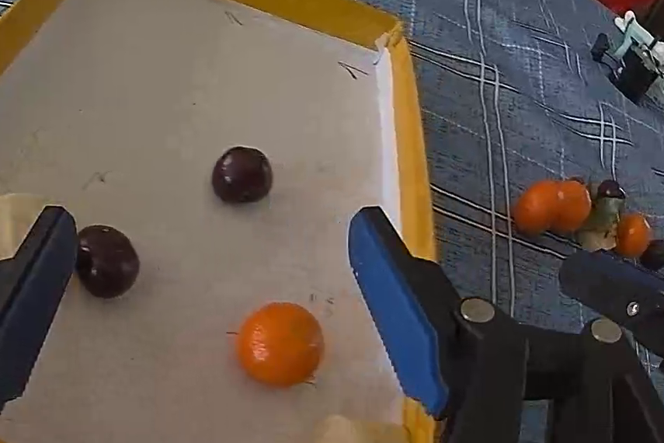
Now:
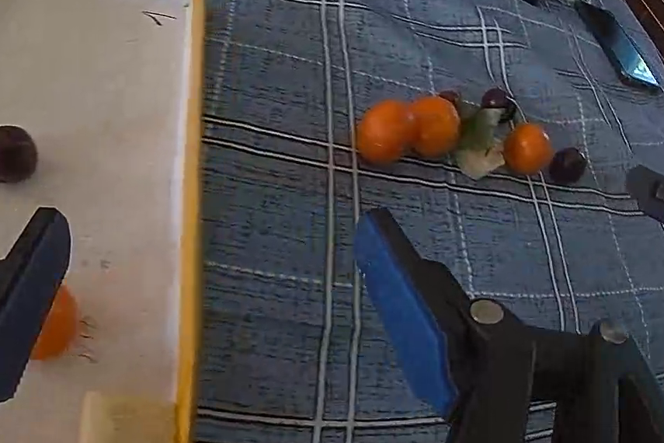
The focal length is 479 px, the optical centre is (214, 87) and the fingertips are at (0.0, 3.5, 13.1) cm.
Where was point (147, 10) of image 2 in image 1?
[342, 61]
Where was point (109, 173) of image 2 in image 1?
[324, 213]
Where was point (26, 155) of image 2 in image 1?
[266, 181]
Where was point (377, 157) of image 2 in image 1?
[531, 228]
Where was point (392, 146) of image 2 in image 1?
[543, 220]
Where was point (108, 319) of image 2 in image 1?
[332, 352]
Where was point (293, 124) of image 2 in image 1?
[465, 190]
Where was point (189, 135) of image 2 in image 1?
[411, 188]
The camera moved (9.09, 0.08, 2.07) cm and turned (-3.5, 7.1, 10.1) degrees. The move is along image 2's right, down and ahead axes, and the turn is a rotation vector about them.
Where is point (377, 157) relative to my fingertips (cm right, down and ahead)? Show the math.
Match in image 1: (531, 228)
Lens distortion: too large to triangulate
Depth ~ 25.3 cm
Right of the camera ~ 9.1 cm
Down from the camera ~ 3.9 cm
From the fingertips = (right, down, depth) - fingertips = (9.1, 3.9, 25.3) - (0.0, 3.5, 13.1) = (9.1, 0.4, 12.2) cm
Would the fingertips close on that exact spot? no
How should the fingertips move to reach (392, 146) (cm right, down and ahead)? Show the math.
Match in image 1: (543, 220)
Lens distortion: too large to triangulate
Depth ~ 24.8 cm
Right of the camera ~ 9.8 cm
Down from the camera ~ 3.2 cm
From the fingertips = (right, down, depth) - fingertips = (9.8, 3.2, 24.8) - (0.0, 3.5, 13.1) = (9.8, -0.3, 11.7) cm
Would the fingertips close on that exact spot? no
